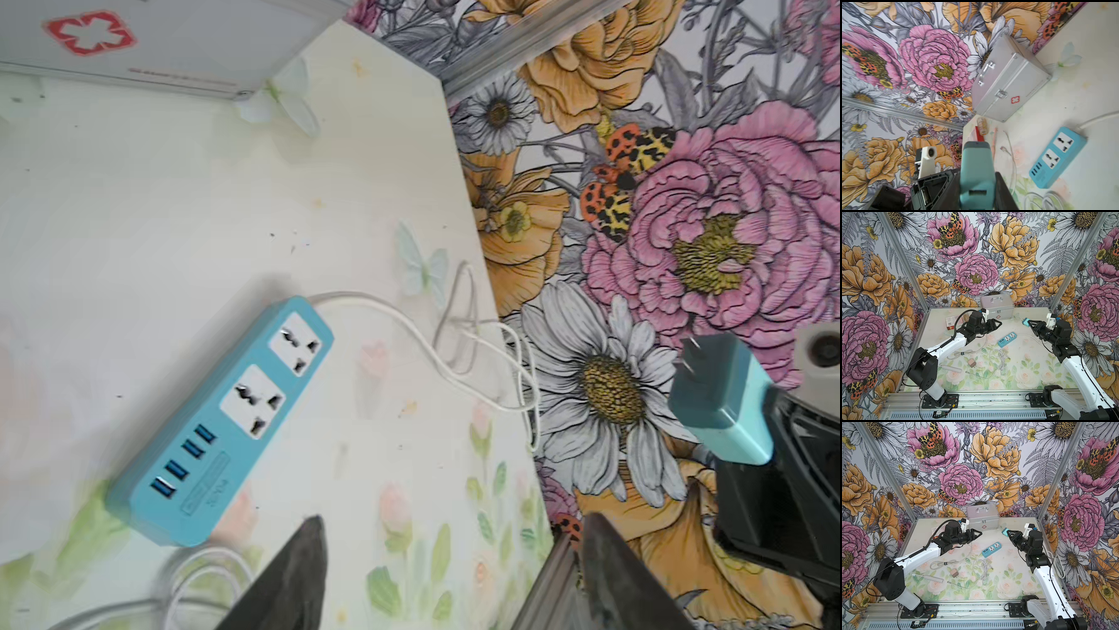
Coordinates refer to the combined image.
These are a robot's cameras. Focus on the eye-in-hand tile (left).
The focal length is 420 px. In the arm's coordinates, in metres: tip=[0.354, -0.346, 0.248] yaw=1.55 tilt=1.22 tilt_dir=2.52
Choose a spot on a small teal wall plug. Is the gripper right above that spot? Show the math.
Small teal wall plug: at (716, 406)
Where the gripper would land: (63, 519)
Gap right in the picture ≈ 0.120 m
Gap up in the picture ≈ 0.043 m
Picture right, in the arm's axes = (cos(yaw), sin(yaw)) = (cos(1.55), sin(1.55)) = (0.021, 1.000)
Picture up, in the arm's axes = (-sin(yaw), cos(yaw)) = (-1.000, 0.021)
Move = gap right × picture right + gap up × picture up = 0.120 × (0.021, 1.000) + 0.043 × (-1.000, 0.021) = (-0.040, 0.121) m
Goal = tip + move = (0.354, -0.346) + (-0.040, 0.121) = (0.314, -0.225) m
Length of the move = √((-0.040)² + 0.121²) = 0.127 m
Lined up (within 0.02 m)? 0.127 ≥ 0.02, so no
